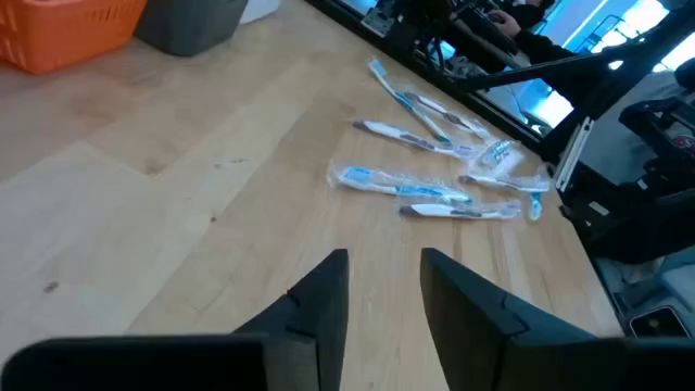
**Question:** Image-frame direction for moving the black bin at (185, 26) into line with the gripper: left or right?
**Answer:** Right

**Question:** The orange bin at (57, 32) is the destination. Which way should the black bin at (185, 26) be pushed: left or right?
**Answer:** Left

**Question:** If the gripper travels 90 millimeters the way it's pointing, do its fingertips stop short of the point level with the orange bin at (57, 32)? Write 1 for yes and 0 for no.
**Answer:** 1

